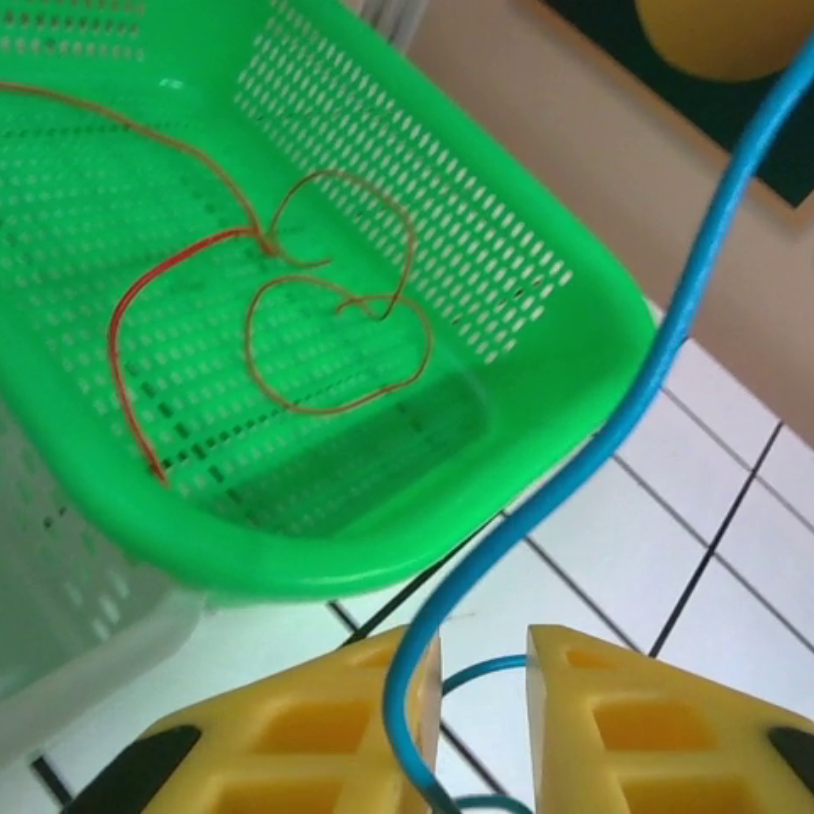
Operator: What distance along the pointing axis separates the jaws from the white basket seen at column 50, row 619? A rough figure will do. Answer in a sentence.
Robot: Only counting the approach direction, the white basket seen at column 50, row 619 is forward of the fingertip plane by 9 cm.
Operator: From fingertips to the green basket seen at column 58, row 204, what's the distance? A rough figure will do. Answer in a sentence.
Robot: The distance from the fingertips to the green basket seen at column 58, row 204 is 32 cm.
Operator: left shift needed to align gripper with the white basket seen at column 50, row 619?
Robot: Yes
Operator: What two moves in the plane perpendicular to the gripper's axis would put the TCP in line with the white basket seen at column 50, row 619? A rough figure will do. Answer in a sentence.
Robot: The alignment correction needed for the white basket seen at column 50, row 619 in the tool frame is 13 cm to the left and 8 cm down.
